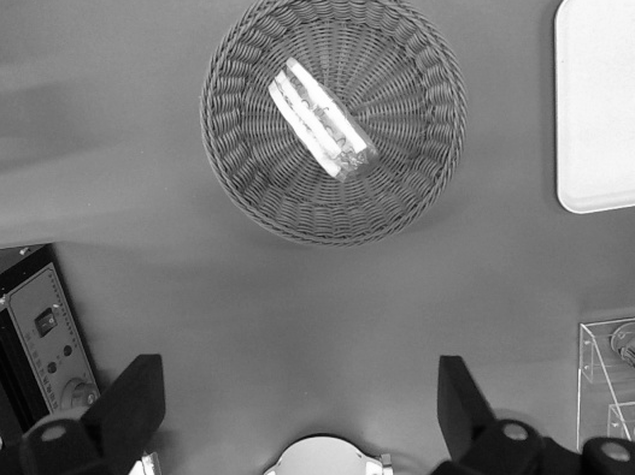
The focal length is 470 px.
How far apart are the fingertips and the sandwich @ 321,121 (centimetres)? 33.6 cm
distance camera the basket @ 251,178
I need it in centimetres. 55.7 cm
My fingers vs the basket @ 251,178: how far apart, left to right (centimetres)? 9.1 cm left
